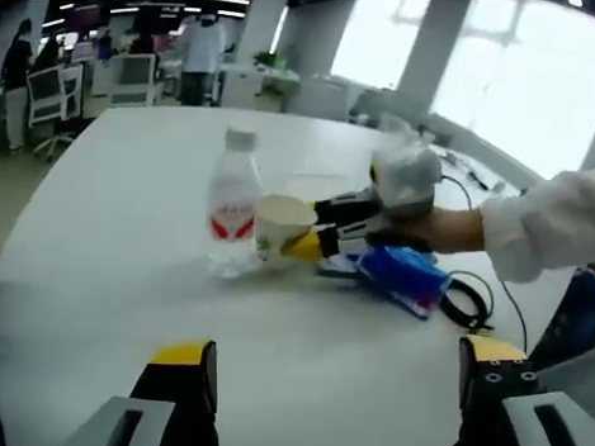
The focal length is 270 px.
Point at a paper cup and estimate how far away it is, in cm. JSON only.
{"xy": [284, 217], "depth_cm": 32.3}
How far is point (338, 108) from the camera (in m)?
2.196
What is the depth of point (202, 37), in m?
1.890
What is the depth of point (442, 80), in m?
2.542
